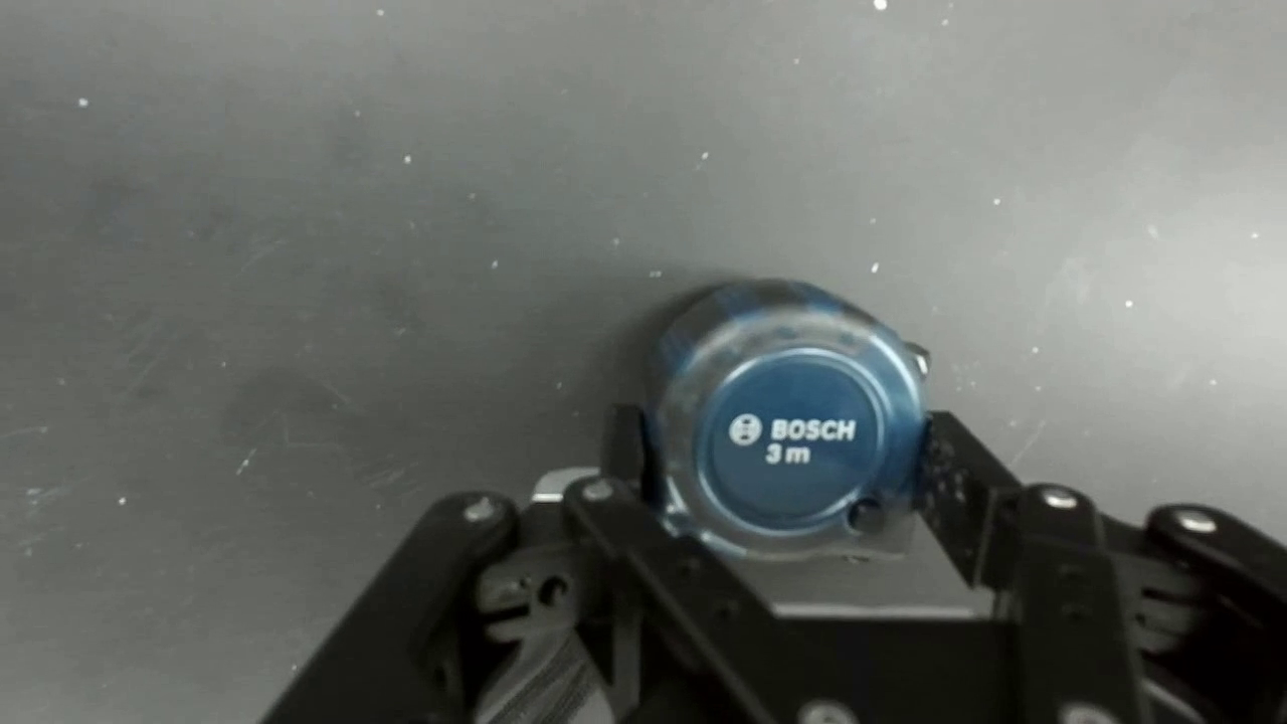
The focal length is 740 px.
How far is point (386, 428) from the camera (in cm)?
17.7
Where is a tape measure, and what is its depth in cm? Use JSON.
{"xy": [784, 375], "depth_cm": 14.6}
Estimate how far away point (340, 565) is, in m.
0.18
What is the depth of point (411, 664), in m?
0.08
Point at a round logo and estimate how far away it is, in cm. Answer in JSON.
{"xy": [744, 430], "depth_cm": 14.7}
